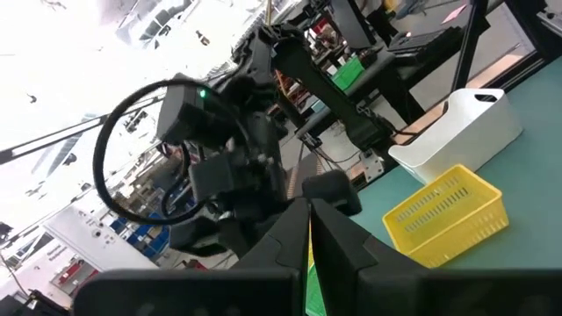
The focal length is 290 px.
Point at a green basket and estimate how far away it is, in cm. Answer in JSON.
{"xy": [349, 70], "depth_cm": 109.5}
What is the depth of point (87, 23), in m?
2.987
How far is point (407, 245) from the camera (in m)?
0.466
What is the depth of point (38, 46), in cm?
276.2
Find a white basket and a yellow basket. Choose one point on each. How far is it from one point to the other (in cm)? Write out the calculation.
White basket: at (475, 130), depth ≈ 46.6 cm
Yellow basket: at (451, 215), depth ≈ 46.0 cm
Gap across the image ≈ 14.6 cm
Depth gap = 46.6 − 46.0 = 0.6 cm
Straight-line distance = √(gap across the image² + depth gap²) = √(14.6² + 0.6²) = 14.6 cm
